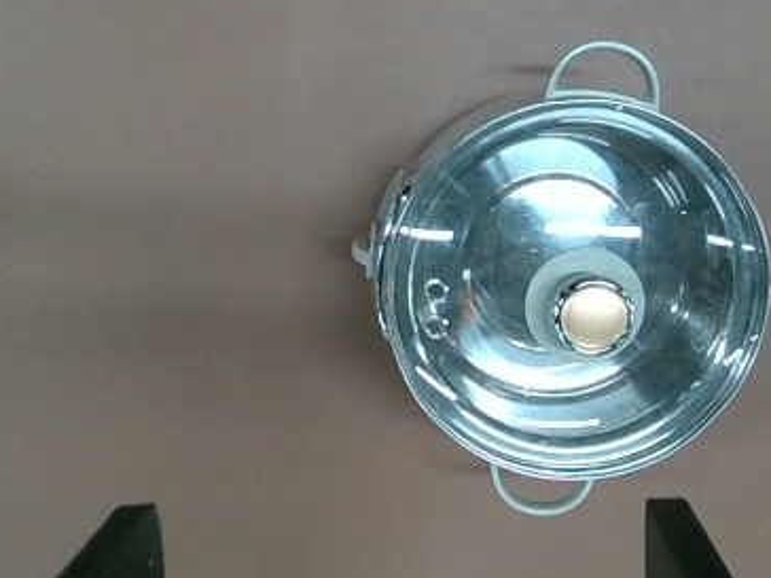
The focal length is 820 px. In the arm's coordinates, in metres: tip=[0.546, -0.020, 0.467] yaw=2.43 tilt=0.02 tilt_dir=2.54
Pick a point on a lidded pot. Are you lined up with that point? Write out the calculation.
Lidded pot: pixel (570, 293)
Going straight down, the gripper lands at: (427, 244)
Offset right in the picture ≈ 0.080 m
Offset up in the picture ≈ -0.017 m
Picture right, in the arm's axes = (cos(yaw), sin(yaw)) = (cos(2.43), sin(2.43)) = (-0.757, 0.653)
Picture up, in the arm's axes = (-sin(yaw), cos(yaw)) = (-0.653, -0.757)
Move = offset right × picture right + offset up × picture up = 0.080 × (-0.757, 0.653) + (-0.017) × (-0.653, -0.757) = (-0.049, 0.065) m
New position = tip + move = (0.546, -0.020) + (-0.049, 0.065) = (0.497, 0.045) m
Distance to move = √((-0.049)² + 0.065²) = 0.081 m
Lined up (within 0.02 m)? 0.081 ≥ 0.02, so no
